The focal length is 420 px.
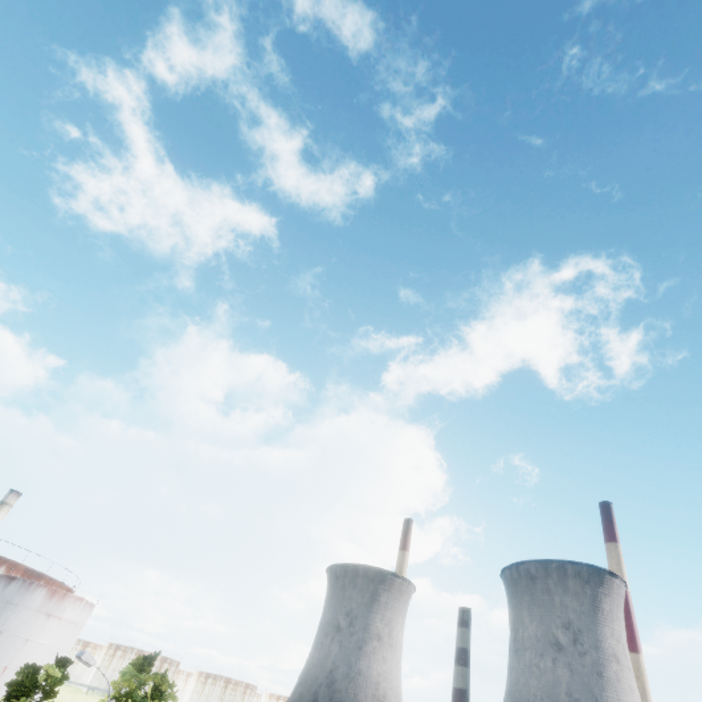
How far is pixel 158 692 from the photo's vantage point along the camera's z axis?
22.8 m

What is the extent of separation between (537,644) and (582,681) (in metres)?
8.54

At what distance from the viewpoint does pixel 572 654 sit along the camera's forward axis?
222 ft

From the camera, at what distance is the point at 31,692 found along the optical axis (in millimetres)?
28047

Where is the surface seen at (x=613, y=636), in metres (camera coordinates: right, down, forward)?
(48.04, 52.53, 70.10)

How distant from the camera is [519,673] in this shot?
70814mm

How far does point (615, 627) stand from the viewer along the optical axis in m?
71.4

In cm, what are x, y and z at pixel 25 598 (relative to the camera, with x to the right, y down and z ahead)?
(-3997, 3145, 5335)

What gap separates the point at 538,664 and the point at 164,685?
73.8 m

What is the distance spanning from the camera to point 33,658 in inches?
2012

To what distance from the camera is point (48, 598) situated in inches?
2136

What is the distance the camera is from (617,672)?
65729 millimetres

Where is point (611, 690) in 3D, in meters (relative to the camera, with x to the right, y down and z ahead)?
(43.36, 56.87, 63.31)

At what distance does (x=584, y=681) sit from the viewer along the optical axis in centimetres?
6435
